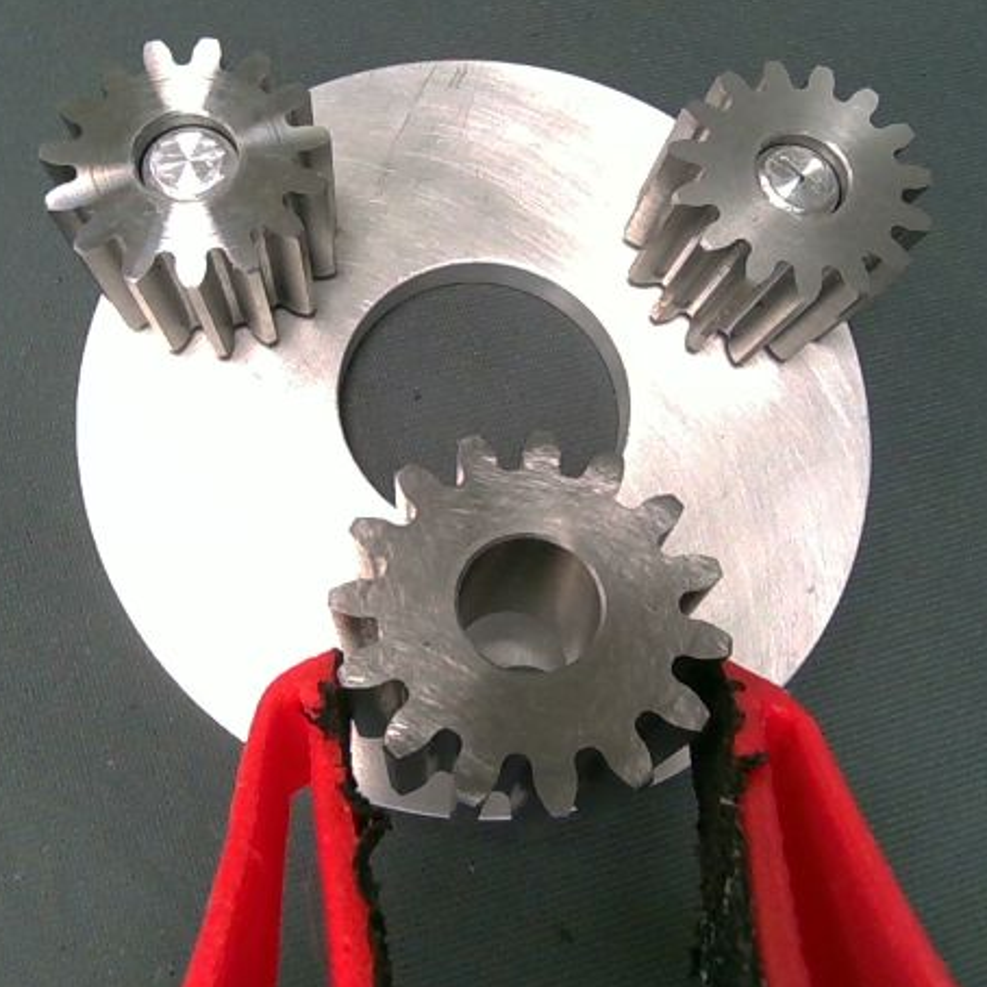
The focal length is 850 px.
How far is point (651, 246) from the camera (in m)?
0.150
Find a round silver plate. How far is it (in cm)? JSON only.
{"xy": [227, 516], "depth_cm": 14.9}
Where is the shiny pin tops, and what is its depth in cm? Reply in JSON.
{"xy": [188, 164], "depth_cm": 13.7}
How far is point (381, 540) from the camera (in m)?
0.089
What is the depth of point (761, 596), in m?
0.153
